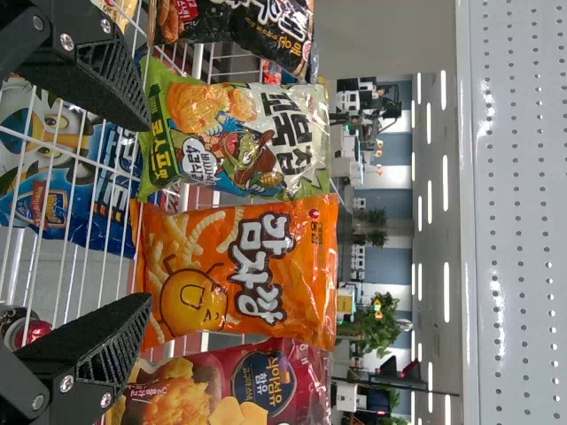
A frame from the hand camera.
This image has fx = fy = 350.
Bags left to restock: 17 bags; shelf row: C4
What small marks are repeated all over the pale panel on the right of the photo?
Holes
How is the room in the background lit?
It is lit by rows of bright white strip lights on the ceiling.
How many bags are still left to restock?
17 bags
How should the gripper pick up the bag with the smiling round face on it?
Grip it gently so the bag doesn't burst and the snacks inside aren't crushed.
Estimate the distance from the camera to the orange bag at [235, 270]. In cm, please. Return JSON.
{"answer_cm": 35.7}
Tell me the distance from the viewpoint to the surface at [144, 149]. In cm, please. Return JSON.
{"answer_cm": 36.6}
